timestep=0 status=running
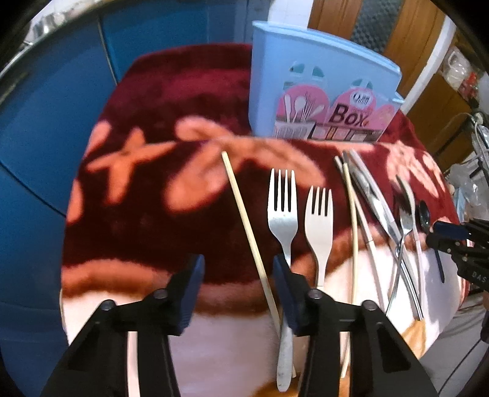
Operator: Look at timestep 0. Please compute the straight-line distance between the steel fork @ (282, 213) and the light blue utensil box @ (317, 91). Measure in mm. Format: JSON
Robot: {"estimate_mm": 112}
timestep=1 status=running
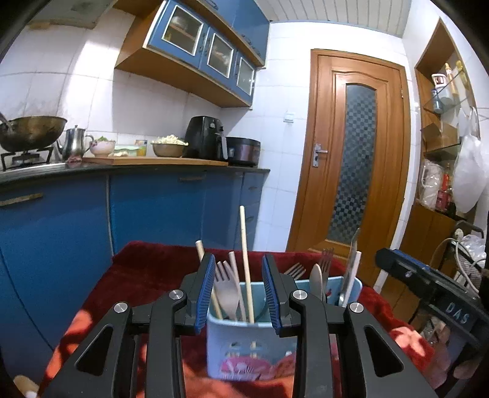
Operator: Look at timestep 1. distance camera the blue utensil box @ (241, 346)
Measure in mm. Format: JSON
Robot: {"estimate_mm": 137}
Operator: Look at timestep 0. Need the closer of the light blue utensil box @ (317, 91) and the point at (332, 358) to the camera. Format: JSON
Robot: {"estimate": "point at (332, 358)"}
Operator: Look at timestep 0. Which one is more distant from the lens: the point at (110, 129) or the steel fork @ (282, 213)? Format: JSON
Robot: {"estimate": "point at (110, 129)"}
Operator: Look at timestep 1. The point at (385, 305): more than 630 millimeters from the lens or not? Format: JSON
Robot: {"estimate": false}
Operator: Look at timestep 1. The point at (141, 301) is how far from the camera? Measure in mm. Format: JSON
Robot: {"estimate_mm": 246}
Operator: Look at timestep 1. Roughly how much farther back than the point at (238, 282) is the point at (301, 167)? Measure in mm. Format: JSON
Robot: {"estimate_mm": 1190}
